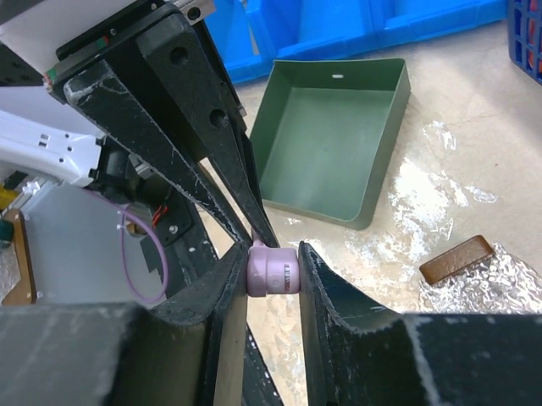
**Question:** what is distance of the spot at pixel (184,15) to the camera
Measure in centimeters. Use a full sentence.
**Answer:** The camera is separated from the spot at pixel (184,15) by 14.0 cm.

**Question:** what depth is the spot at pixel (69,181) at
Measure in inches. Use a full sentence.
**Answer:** Relative to the camera, the spot at pixel (69,181) sits at a depth of 17.5 in.

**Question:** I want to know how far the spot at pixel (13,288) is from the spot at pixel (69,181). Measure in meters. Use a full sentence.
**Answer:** The straight-line distance between the spot at pixel (13,288) and the spot at pixel (69,181) is 0.438 m.

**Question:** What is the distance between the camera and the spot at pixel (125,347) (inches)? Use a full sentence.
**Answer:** The z-distance from the camera to the spot at pixel (125,347) is 1.4 in.

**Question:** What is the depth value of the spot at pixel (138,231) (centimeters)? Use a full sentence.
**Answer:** The spot at pixel (138,231) has a depth from the camera of 59.0 cm.

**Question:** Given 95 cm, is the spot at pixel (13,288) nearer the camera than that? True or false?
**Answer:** True

